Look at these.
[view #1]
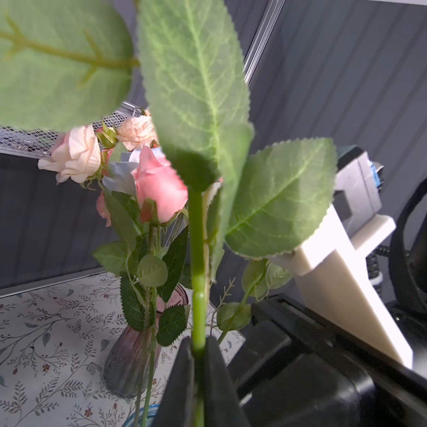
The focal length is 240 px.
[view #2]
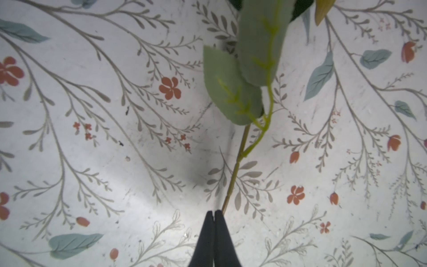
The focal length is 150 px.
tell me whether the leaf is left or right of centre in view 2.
left
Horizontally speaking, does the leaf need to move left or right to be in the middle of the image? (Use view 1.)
left
